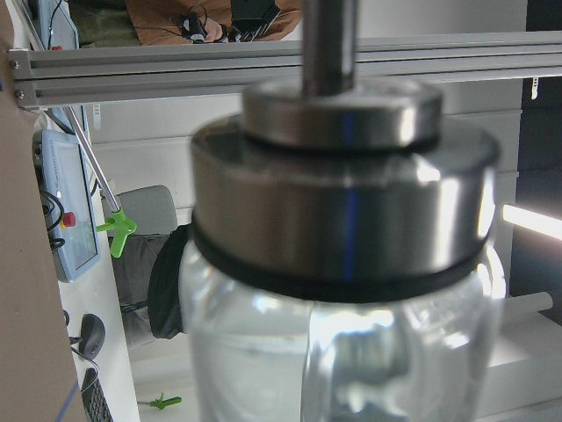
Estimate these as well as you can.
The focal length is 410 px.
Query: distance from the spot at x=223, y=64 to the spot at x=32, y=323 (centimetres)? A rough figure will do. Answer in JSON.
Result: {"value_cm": 37}
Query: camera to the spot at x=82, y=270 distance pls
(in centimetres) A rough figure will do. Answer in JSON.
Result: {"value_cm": 85}
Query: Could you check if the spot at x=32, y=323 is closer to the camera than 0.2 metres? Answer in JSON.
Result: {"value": false}
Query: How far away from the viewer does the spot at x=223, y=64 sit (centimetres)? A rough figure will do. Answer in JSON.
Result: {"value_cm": 50}
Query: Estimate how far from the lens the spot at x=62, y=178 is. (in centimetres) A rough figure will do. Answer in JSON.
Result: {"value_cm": 81}
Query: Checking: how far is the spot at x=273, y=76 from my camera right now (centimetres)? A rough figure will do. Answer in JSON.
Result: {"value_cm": 51}
